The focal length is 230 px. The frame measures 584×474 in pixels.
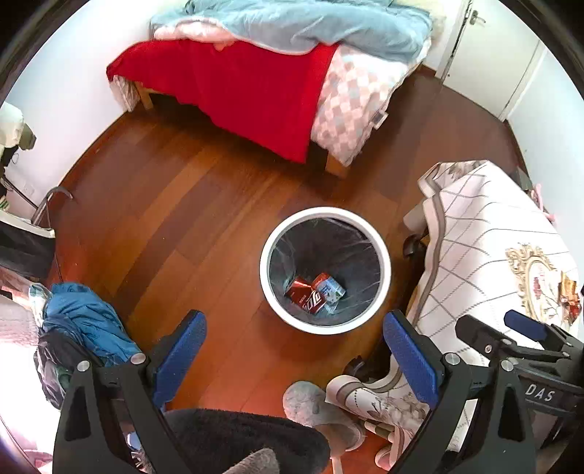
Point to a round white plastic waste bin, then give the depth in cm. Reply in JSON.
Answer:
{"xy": [324, 269], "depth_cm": 62.3}

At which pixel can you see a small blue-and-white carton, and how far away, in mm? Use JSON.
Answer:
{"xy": [330, 287], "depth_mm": 611}

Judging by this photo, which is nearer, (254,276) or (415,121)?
(254,276)

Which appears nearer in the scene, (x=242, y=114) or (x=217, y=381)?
(x=217, y=381)

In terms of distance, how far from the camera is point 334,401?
1.099 feet

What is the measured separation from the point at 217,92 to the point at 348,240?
70.0cm

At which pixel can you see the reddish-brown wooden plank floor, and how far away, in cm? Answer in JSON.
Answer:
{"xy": [175, 226], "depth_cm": 73.8}

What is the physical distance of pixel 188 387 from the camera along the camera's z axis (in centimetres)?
53.5

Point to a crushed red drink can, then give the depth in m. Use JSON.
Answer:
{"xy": [305, 293], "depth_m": 0.608}

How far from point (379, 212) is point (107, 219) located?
1.156m

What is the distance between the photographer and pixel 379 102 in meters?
0.446

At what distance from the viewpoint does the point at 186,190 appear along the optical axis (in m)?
0.799

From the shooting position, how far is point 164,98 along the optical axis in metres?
1.108

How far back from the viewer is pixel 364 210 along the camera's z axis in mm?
780

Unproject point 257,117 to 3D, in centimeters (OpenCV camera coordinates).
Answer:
(-12.8, -44.7, 66.8)

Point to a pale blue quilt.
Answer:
(292, 26)

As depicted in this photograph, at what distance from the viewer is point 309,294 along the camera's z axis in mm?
605

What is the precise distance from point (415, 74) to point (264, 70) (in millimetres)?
1915

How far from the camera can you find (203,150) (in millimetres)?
885

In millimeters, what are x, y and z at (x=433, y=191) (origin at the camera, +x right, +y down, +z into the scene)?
(404, -162, 549)

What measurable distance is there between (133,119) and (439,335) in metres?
1.827

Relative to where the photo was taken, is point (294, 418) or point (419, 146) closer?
point (294, 418)

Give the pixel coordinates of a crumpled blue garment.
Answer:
(87,321)
